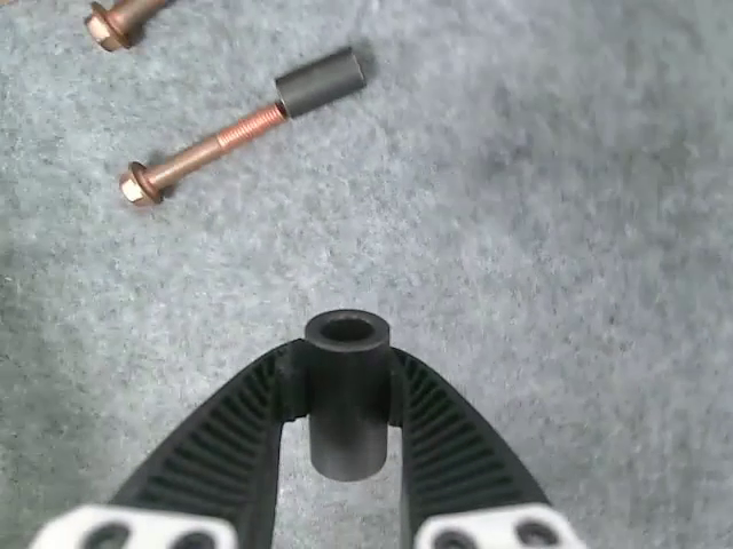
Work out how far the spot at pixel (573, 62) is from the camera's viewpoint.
The depth at the spot at pixel (573, 62) is 21.0 centimeters.
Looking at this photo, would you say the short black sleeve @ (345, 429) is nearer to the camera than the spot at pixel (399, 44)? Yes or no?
Yes
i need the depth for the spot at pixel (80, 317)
In camera coordinates, the spot at pixel (80, 317) has a depth of 24.3 centimeters.
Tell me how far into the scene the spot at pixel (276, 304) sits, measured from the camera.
The spot at pixel (276, 304) sits 23.4 centimeters from the camera.
